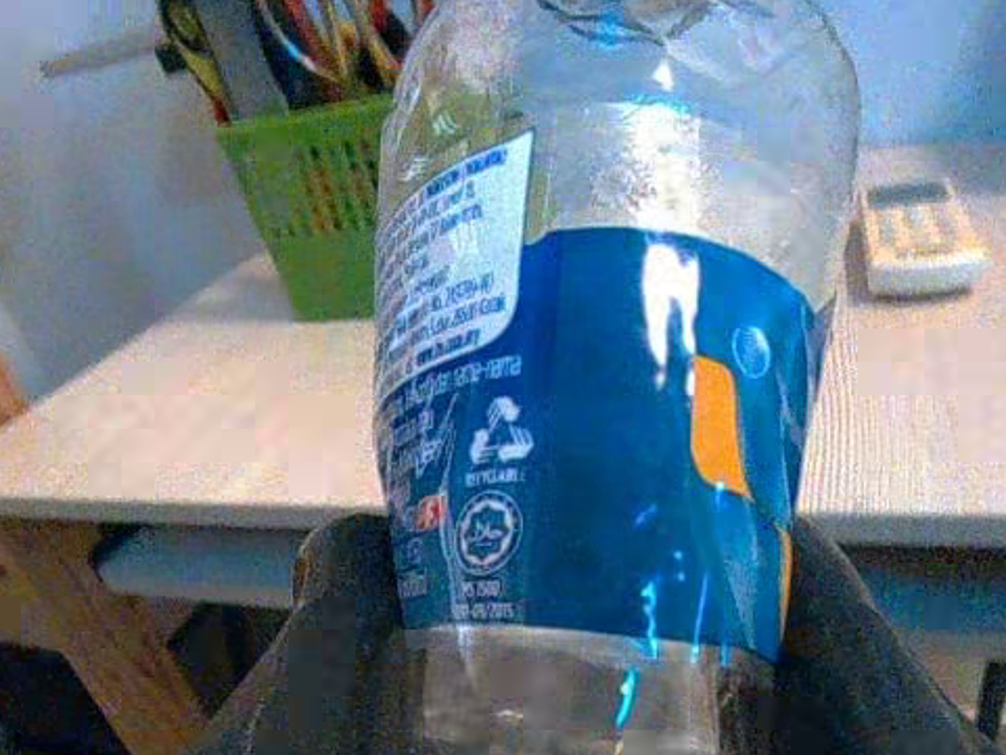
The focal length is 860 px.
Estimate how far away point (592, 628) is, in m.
0.07
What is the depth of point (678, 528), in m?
0.07
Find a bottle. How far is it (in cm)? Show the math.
Location: (618, 180)
Opposite edges: (387, 491), (793, 499)
Apparent size = sqrt((793 - 387)**2 + (499 - 491)**2) = 406 px
Physical size ~ 3.6 cm
Depth = focal length * physical size / apparent size = 860 * 3.6 / 406 = 7.6 cm
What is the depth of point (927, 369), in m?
0.31
